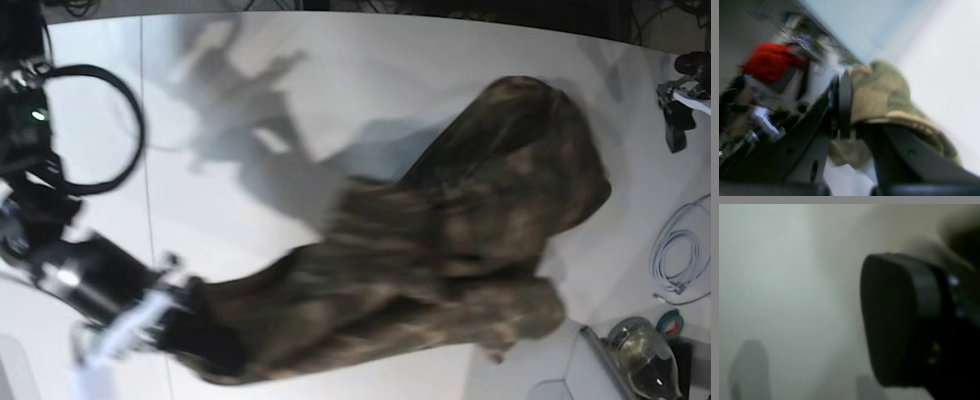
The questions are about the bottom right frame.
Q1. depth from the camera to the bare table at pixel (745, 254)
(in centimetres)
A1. 23.1 cm

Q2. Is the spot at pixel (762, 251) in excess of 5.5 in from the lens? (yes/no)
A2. yes

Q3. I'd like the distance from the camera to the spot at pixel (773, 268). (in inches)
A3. 9.0 in

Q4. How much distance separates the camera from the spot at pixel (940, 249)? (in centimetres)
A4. 23.9 cm

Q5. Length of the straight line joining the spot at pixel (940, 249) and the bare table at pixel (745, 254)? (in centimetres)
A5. 14.0 cm

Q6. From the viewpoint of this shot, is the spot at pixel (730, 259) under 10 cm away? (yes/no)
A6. no

